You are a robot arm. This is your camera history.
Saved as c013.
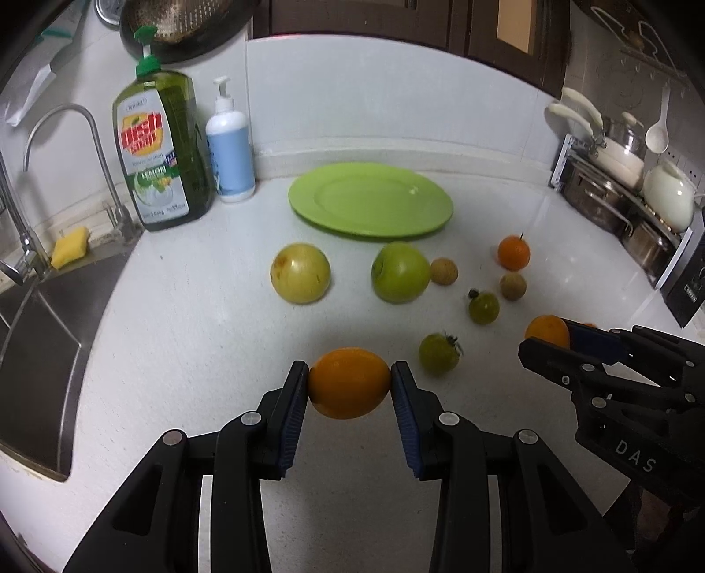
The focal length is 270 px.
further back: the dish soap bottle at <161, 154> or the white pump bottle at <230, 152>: white pump bottle
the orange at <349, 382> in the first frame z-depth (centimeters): 10.5
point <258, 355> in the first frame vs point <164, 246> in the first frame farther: point <164, 246> in the first frame
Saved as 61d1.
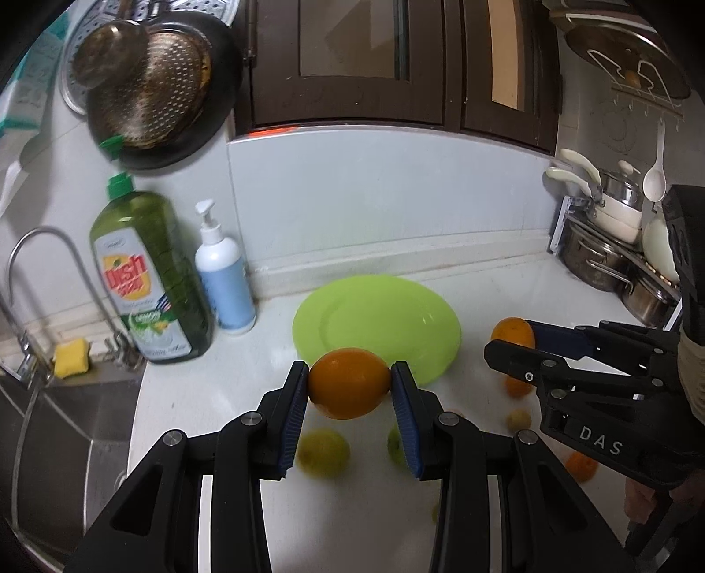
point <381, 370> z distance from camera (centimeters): 11.4
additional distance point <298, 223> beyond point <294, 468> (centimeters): 17.3
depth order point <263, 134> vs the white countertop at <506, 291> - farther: white countertop at <506, 291>
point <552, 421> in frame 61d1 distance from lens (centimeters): 7.3
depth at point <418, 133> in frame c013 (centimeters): 42.3
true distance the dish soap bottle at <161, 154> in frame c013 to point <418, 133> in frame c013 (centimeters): 42.2
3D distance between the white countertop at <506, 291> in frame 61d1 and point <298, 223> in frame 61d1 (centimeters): 38.3
